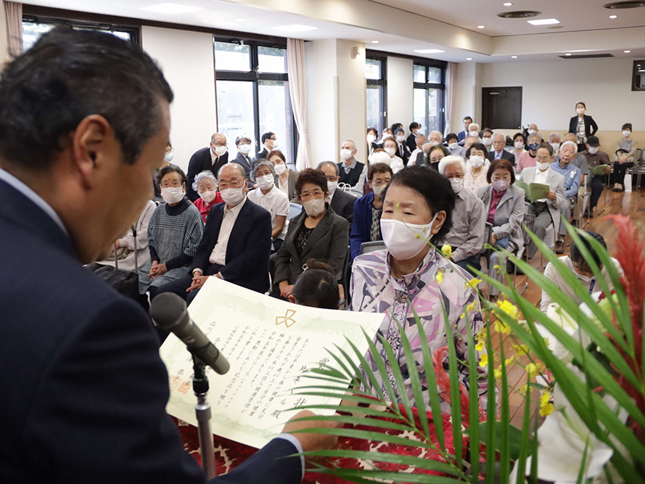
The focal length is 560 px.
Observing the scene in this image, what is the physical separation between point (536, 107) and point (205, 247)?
14917 millimetres

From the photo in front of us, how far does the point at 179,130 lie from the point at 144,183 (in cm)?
827

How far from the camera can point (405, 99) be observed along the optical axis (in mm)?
14265

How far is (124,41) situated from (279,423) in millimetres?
727

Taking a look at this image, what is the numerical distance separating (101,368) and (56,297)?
0.28 feet

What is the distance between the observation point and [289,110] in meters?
11.1

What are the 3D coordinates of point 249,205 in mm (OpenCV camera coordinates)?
(-528, -265, 4121)

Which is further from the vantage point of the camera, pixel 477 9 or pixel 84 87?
pixel 477 9

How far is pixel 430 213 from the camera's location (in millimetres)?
2164

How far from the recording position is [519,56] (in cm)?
1458

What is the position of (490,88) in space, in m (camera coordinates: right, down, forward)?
(5.12, -4.70, 17.12)

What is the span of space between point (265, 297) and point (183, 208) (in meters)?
3.35

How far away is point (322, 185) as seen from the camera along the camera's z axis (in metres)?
4.11

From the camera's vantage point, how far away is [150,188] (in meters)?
0.80

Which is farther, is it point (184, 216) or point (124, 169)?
point (184, 216)

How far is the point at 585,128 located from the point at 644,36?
2.25 metres

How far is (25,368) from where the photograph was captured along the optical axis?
549mm

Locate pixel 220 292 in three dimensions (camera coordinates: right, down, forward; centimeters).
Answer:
(-23, 12, 130)

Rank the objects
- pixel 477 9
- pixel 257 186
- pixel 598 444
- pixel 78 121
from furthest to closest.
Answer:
pixel 477 9 → pixel 257 186 → pixel 78 121 → pixel 598 444

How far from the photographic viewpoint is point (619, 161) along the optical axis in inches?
502

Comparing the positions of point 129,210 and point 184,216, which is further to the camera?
point 184,216

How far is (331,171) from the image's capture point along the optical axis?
5.53 meters

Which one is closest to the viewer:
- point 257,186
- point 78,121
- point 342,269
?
point 78,121
